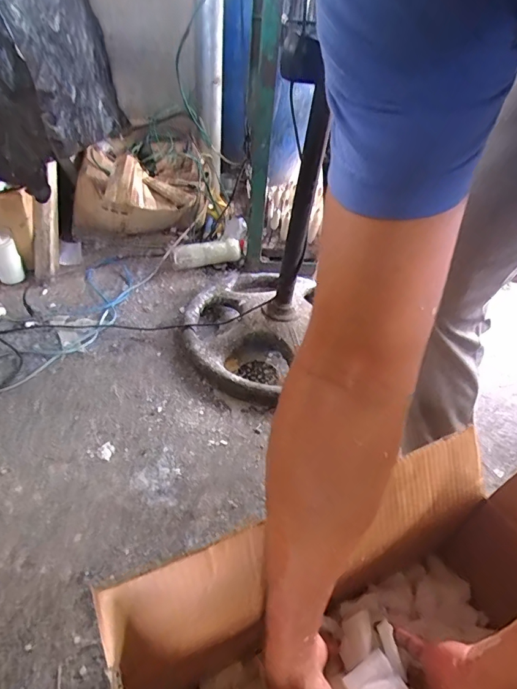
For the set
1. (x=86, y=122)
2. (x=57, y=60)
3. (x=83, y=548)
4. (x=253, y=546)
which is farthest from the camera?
(x=86, y=122)

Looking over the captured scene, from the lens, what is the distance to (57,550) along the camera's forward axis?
0.62 meters

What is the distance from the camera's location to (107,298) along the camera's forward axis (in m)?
1.07

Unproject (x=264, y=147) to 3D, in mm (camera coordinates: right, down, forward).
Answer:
(14, -485, 1028)

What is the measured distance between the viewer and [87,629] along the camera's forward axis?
21.76 inches

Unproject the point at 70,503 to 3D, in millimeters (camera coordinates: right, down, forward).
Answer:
(-304, 256, 674)

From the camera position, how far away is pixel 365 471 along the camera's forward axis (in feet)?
0.98

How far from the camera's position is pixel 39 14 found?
97.4 centimetres

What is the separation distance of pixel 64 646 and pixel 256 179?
101.1cm

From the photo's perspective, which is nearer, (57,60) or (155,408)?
(155,408)

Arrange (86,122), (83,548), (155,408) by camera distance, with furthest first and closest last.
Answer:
(86,122), (155,408), (83,548)

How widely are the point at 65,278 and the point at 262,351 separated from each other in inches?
22.25

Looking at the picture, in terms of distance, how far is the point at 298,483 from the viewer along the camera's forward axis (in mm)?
295

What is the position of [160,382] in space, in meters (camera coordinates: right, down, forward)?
(-0.209, 0.080, 0.892)

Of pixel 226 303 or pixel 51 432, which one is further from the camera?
pixel 226 303

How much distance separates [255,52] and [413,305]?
124.3cm

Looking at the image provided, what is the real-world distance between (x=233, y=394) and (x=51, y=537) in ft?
1.32

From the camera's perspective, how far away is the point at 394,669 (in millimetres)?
407

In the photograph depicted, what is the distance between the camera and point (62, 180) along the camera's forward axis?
1.21 metres

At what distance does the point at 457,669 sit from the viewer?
345mm

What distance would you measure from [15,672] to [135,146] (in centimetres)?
142.0

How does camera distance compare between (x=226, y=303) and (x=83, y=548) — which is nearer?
(x=83, y=548)

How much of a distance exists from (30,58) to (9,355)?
588mm
